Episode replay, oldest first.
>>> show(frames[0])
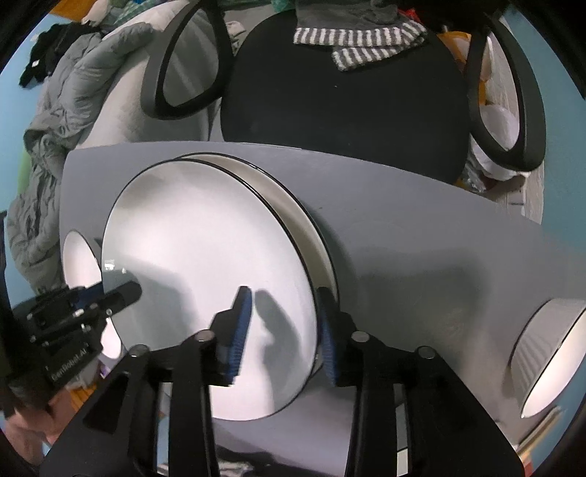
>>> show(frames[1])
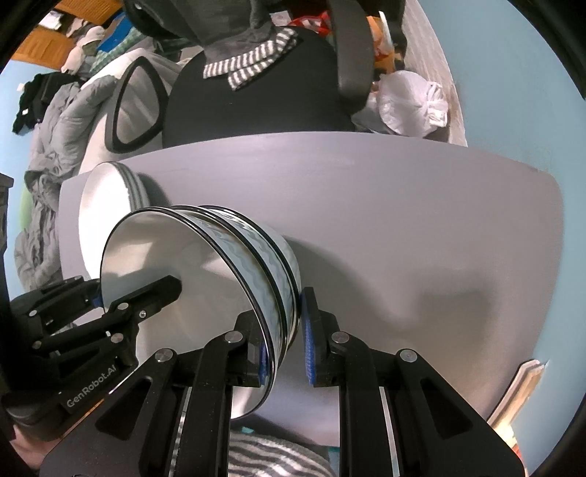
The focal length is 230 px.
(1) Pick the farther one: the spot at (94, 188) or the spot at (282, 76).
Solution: spot at (282, 76)
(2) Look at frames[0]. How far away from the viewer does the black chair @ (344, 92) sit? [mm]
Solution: 314
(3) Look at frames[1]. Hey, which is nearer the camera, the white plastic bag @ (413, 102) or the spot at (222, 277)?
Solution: spot at (222, 277)
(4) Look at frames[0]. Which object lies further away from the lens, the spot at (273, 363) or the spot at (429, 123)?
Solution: spot at (429, 123)
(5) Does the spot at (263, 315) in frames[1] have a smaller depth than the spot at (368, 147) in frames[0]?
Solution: yes
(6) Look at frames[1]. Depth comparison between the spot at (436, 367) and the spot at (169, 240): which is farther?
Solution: spot at (436, 367)
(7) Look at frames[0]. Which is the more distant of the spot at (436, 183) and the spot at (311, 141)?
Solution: spot at (311, 141)
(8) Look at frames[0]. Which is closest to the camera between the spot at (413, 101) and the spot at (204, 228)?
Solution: spot at (204, 228)
